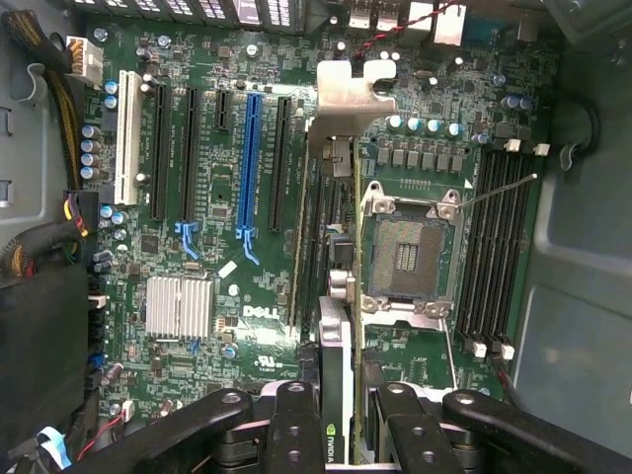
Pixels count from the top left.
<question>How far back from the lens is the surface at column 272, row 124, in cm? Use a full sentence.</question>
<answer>From the lens, the surface at column 272, row 124 is about 26.6 cm away.</answer>
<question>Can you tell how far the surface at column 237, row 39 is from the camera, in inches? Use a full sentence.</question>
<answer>In this image, the depth of the surface at column 237, row 39 is roughly 10.2 in.</answer>
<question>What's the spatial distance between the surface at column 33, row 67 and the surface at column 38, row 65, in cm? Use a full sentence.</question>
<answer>The segment joining the surface at column 33, row 67 and the surface at column 38, row 65 has a length of 0.3 cm.</answer>
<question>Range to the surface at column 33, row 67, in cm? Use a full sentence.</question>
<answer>The range from the camera to the surface at column 33, row 67 is 21.3 cm.</answer>
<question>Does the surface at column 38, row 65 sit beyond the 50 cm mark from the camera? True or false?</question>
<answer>false</answer>
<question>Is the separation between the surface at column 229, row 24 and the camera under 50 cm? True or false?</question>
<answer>true</answer>
